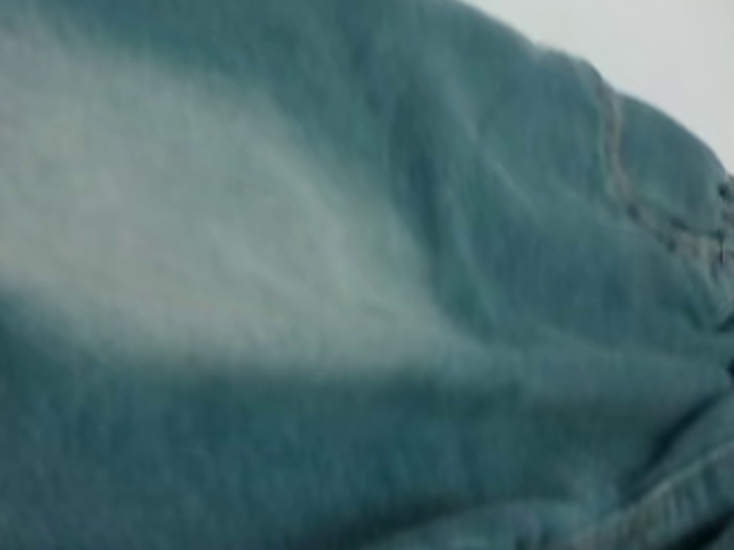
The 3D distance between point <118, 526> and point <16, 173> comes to 0.076 m.
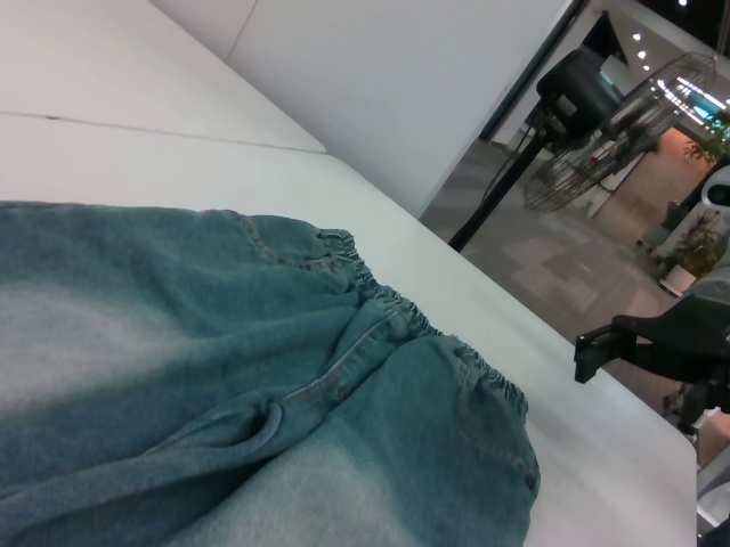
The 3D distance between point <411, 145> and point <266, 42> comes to 0.277 m.
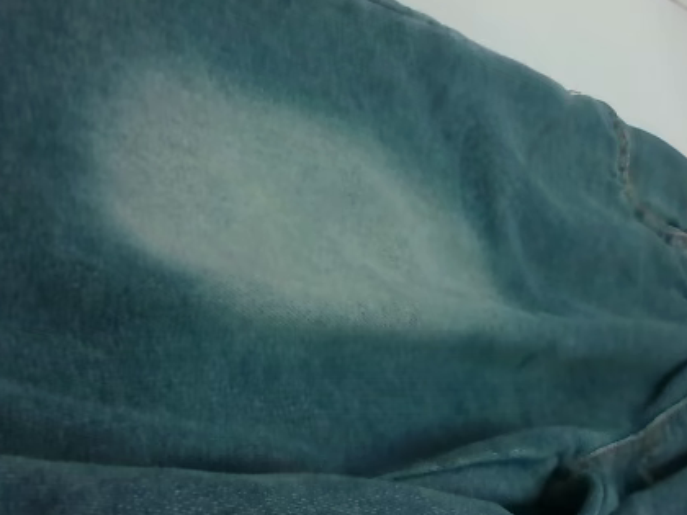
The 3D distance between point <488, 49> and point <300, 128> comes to 0.141 m.
